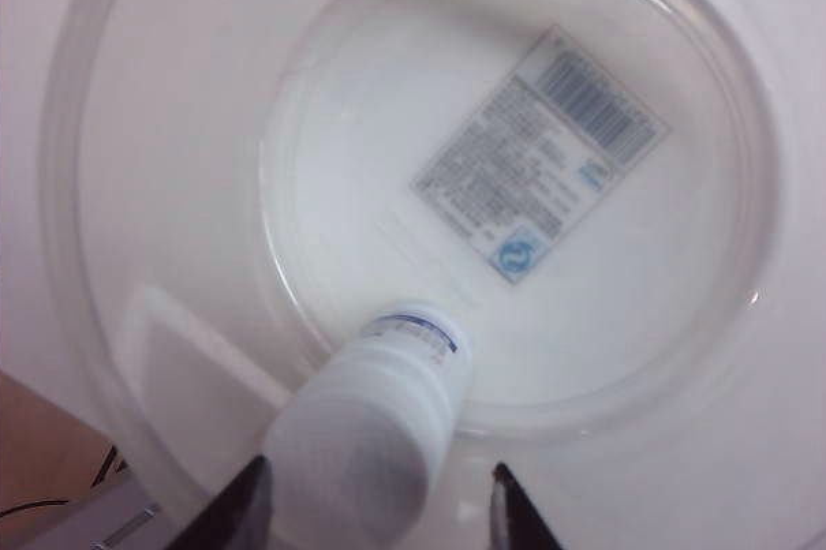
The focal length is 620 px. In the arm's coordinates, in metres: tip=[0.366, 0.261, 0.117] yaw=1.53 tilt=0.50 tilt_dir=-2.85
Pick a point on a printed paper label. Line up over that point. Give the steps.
Printed paper label: pixel (541, 156)
Where the gripper would land: (413, 405)
Gap right in the picture ≈ 0.021 m
Gap up in the picture ≈ 0.049 m
Picture right, in the arm's axes = (cos(yaw), sin(yaw)) = (cos(1.53), sin(1.53)) = (0.041, 0.999)
Picture up, in the arm's axes = (-sin(yaw), cos(yaw)) = (-0.999, 0.041)
Move = gap right × picture right + gap up × picture up = 0.021 × (0.041, 0.999) + 0.049 × (-0.999, 0.041) = (-0.048, 0.023) m
Target = tip + move = (0.366, 0.261) + (-0.048, 0.023) = (0.318, 0.284) m
Distance to move = √((-0.048)² + 0.023²) = 0.053 m
Lined up before the move (within 0.02 m)? 0.053 ≥ 0.02, so no
